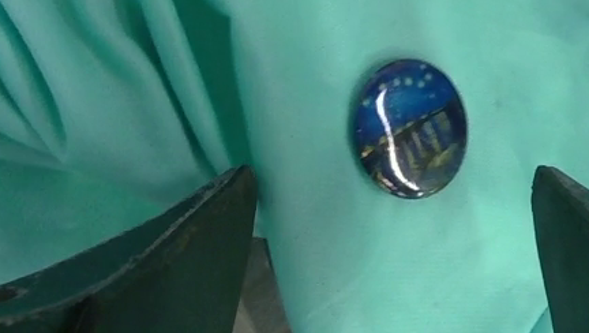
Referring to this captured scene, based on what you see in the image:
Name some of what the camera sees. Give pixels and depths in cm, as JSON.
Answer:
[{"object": "blue brooch", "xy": [409, 128], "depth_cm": 17.8}]

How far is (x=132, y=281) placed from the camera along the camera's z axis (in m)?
0.09

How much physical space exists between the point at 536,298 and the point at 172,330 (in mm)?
153

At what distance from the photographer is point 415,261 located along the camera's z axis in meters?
0.19

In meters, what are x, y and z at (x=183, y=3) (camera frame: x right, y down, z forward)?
(-0.027, -0.040, 0.148)

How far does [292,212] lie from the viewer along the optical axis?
0.16 metres

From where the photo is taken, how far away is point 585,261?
0.331ft

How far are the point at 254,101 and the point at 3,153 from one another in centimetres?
5.8

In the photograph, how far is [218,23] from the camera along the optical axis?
0.15 m

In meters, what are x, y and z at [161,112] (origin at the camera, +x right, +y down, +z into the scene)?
(-0.031, -0.013, 0.147)

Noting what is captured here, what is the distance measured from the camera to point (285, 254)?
16.3 centimetres

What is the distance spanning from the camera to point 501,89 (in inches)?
7.79

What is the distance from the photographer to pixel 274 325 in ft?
0.64

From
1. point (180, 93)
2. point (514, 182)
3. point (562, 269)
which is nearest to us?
point (562, 269)

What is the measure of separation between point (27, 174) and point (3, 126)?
0.069ft

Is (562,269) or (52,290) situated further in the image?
(562,269)

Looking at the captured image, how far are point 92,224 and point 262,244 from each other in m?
0.05
